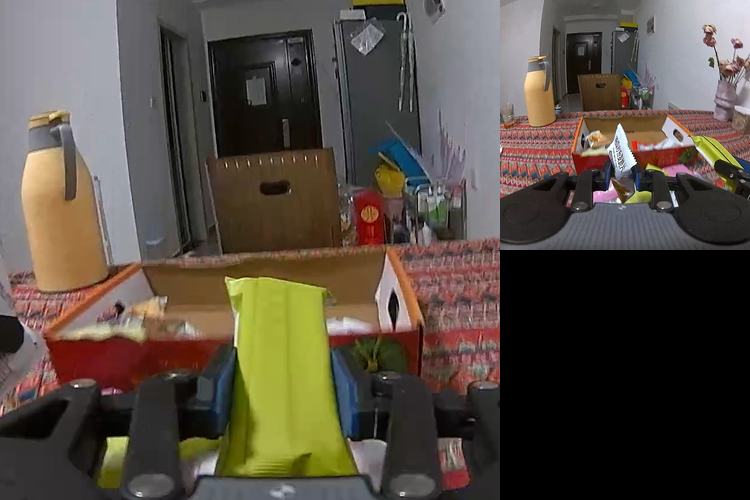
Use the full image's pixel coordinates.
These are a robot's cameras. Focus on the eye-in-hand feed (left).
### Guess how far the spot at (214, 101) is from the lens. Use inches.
190.7 in

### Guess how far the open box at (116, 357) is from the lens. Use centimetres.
35.3 cm

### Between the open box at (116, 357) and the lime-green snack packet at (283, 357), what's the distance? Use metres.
0.265 m

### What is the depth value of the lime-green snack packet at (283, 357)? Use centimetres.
12.5 cm

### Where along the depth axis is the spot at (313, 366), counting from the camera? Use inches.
4.8 in

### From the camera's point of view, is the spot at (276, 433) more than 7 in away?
no

